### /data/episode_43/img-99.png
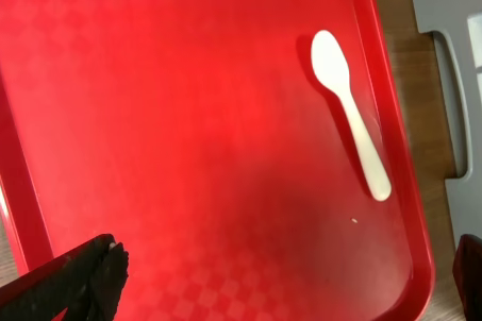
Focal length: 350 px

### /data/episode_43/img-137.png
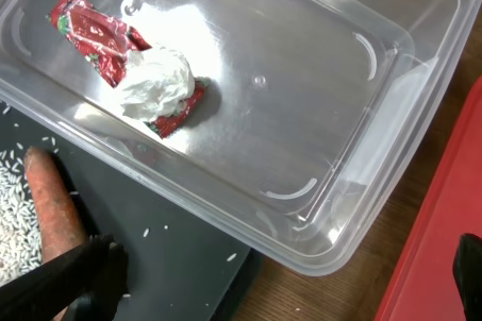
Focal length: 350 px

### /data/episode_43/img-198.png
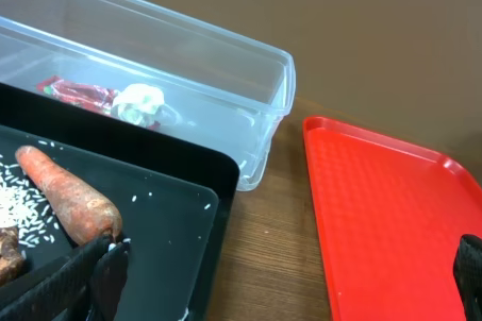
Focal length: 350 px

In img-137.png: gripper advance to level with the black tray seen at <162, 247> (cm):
12
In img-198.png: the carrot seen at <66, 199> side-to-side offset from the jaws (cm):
left by 16
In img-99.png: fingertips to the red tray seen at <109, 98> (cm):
19
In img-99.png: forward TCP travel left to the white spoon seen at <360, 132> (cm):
20
